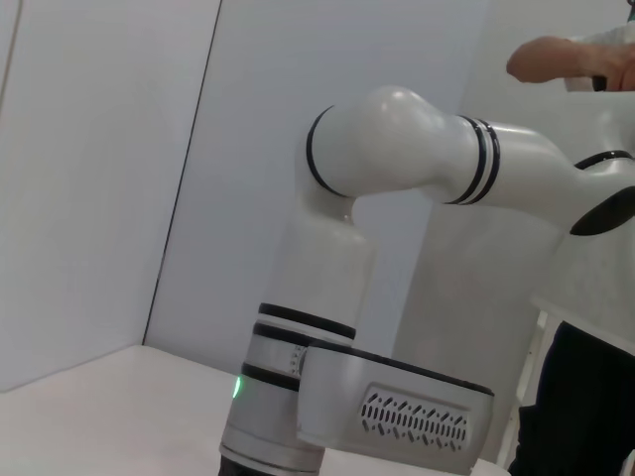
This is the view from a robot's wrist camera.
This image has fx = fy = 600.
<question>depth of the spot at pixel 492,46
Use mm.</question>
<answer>1869 mm</answer>
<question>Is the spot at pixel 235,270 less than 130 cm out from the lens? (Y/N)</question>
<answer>Y</answer>
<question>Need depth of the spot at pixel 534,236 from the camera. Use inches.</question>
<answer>71.9 in</answer>
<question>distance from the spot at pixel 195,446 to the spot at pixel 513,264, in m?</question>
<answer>1.383 m</answer>
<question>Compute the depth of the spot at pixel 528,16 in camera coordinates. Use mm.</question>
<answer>1855 mm</answer>
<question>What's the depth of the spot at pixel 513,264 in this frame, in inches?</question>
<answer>72.1 in</answer>
